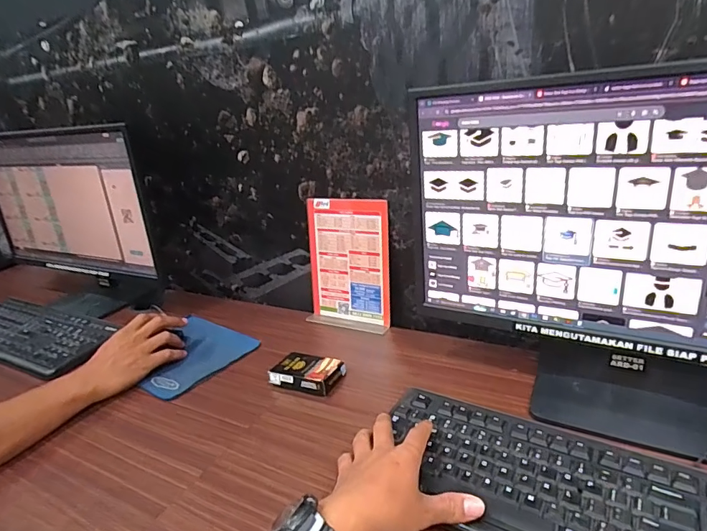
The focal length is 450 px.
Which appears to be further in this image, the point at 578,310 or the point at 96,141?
the point at 96,141

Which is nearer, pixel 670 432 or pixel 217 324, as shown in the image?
pixel 670 432

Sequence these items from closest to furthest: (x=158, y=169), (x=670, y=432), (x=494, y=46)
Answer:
(x=670, y=432)
(x=494, y=46)
(x=158, y=169)

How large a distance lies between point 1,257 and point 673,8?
66.48 inches

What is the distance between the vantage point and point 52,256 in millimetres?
1028

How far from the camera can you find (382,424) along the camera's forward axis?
463mm

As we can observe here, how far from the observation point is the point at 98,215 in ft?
2.852

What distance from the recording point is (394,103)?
64.5cm

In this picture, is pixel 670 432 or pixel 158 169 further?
pixel 158 169

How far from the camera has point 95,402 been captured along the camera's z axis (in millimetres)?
620

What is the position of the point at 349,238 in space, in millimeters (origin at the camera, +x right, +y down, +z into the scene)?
(-6, -45, 752)

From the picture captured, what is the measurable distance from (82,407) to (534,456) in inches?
22.41

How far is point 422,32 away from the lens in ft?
1.949

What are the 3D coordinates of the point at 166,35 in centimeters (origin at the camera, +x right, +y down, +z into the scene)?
(-33.6, -41.2, 80.3)

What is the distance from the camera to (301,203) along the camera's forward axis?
2.600 feet

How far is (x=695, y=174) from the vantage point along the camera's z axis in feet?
1.369

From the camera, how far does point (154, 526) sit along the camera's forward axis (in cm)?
43.7

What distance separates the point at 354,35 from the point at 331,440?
54.3cm

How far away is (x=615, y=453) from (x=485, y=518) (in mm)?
151

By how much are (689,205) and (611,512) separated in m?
0.286

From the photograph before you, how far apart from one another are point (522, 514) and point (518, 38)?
51.5 cm

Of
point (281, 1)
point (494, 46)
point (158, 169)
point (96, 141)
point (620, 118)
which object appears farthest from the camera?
point (158, 169)

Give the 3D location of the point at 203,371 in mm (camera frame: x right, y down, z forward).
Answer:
(-227, 160, 678)
